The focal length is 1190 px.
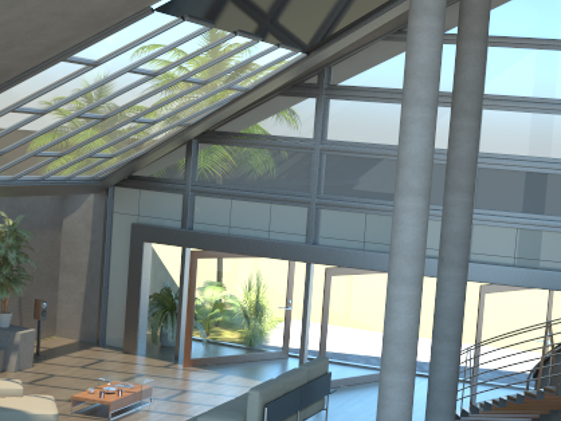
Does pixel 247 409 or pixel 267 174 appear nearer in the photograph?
pixel 247 409

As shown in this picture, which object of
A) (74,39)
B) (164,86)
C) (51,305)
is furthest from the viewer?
(51,305)

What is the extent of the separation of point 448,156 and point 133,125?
18.1 ft

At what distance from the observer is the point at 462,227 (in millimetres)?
14391

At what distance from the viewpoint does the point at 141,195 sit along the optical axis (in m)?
21.1

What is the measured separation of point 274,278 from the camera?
2115cm

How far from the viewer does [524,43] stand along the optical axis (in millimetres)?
17945

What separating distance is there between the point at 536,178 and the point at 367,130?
2824 millimetres

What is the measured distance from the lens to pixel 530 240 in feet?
59.2

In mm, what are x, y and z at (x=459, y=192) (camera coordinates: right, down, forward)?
(2178, -221, 14357)

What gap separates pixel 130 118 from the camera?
1748 cm

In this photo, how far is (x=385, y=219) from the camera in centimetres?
1889

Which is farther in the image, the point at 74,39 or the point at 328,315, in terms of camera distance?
the point at 328,315

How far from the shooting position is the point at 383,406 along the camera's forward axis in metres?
12.4

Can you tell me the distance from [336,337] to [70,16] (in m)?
8.29

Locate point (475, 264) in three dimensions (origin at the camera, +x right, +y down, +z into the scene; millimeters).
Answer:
(2993, 833, 18063)

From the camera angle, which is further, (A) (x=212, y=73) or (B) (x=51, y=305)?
(B) (x=51, y=305)

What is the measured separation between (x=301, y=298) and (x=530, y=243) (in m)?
12.3

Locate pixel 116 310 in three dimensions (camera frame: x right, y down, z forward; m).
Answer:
(-2.91, 1.79, 21.48)

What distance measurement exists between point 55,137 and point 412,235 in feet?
21.5

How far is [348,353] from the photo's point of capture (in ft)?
63.4

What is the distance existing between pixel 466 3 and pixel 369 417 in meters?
6.33

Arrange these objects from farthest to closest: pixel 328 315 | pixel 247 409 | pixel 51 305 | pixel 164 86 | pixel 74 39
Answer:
pixel 51 305 → pixel 328 315 → pixel 164 86 → pixel 247 409 → pixel 74 39
